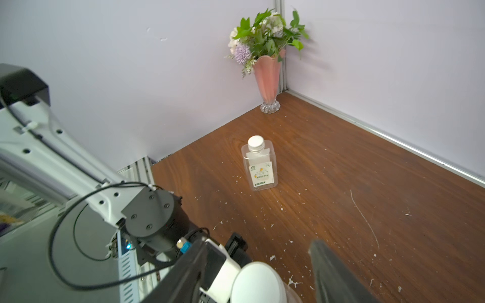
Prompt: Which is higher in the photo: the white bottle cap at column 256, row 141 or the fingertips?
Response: the white bottle cap at column 256, row 141

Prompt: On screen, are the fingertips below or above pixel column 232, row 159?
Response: below

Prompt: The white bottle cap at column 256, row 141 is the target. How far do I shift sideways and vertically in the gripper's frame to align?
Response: 0.012 metres to the right / 0.073 metres down

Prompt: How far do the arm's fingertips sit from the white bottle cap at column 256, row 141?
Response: approximately 0.327 metres

